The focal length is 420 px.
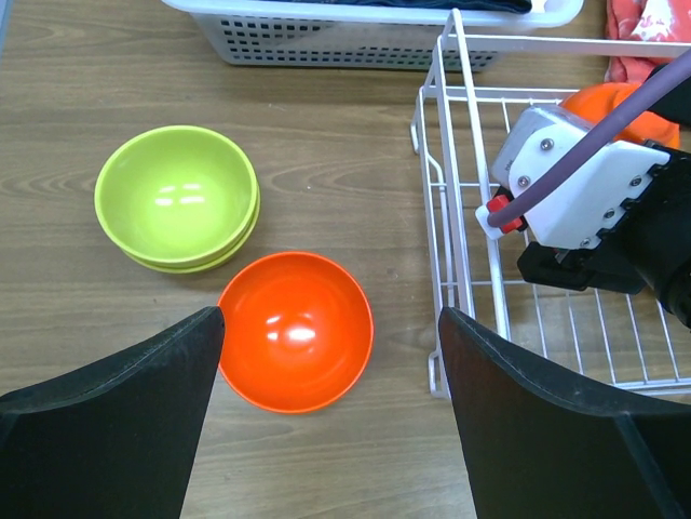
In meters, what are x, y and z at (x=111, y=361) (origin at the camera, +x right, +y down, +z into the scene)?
(-0.054, 0.022, 0.096)

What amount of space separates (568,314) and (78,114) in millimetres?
481

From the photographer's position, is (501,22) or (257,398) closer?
(257,398)

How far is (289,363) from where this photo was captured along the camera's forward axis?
315 millimetres

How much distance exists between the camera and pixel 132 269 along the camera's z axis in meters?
0.350

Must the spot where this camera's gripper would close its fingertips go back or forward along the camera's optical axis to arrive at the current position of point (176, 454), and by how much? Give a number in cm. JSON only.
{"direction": "back", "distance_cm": 3.9}

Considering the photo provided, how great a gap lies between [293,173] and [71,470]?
13.38 inches

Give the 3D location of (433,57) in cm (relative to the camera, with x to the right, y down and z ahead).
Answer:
(6.4, -15.5, 31.5)

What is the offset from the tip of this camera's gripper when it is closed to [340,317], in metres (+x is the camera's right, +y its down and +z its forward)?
(0.001, 0.021, 0.172)

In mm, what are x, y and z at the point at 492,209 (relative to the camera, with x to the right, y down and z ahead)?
(69, -27, 202)

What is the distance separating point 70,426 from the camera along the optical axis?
0.227 feet

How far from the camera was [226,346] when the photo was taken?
29.2 cm

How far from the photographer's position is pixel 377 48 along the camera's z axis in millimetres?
377

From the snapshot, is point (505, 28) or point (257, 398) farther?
point (505, 28)

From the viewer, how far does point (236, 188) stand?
12.96 inches

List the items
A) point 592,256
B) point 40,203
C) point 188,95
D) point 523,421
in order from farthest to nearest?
point 188,95, point 40,203, point 592,256, point 523,421

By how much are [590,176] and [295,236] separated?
0.238 meters

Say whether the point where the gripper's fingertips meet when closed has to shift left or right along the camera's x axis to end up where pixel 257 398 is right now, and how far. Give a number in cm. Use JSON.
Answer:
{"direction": "left", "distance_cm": 5.4}

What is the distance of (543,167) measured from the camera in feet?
0.647

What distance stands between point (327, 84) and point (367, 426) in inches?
12.59

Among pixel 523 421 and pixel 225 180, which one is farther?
pixel 225 180

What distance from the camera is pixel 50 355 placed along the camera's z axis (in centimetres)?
32.5

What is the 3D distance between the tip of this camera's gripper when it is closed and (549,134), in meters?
0.132

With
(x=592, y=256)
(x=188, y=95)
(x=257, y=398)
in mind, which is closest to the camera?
(x=592, y=256)

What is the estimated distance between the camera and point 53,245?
1.144 feet
